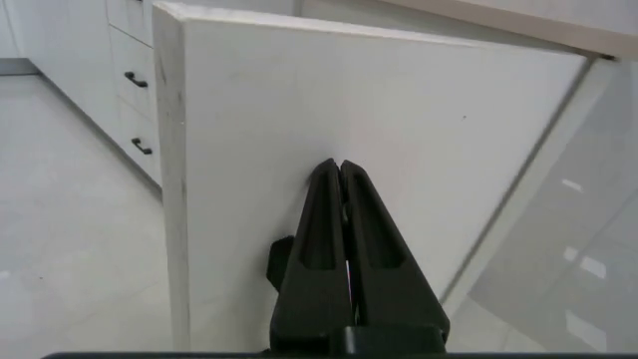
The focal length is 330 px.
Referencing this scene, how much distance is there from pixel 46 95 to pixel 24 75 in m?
0.25

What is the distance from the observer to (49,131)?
145.1 centimetres

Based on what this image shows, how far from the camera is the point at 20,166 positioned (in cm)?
120.3

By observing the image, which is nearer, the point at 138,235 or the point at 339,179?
the point at 339,179

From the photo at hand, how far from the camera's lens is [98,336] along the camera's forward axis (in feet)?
2.37

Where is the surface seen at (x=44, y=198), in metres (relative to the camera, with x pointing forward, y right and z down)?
(1.073, -0.919, 0.061)

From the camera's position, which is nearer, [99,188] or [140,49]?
[140,49]

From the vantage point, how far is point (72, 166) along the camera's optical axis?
1264 mm

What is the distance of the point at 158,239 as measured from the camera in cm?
100.2

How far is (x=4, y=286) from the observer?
0.79 m

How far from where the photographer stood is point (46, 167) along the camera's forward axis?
1227mm

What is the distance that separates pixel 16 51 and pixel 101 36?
104.5 centimetres

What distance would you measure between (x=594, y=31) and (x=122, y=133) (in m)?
1.27

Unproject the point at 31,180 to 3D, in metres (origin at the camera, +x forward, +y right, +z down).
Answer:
(1.139, -1.023, 0.000)

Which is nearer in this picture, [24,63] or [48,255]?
[48,255]

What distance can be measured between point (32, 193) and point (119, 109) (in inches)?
16.34

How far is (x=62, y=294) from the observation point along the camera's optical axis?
795 mm

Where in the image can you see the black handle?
[281, 268]
